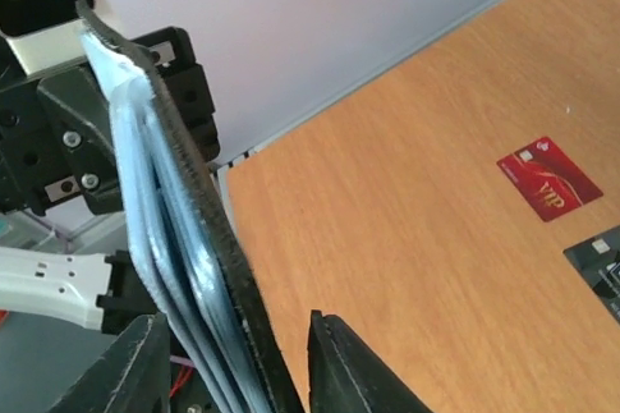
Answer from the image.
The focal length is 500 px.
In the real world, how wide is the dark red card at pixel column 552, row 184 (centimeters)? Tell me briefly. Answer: Around 5.4 cm, I'd say.
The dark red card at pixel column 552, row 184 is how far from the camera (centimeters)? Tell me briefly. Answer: Depth: 46.4 cm.
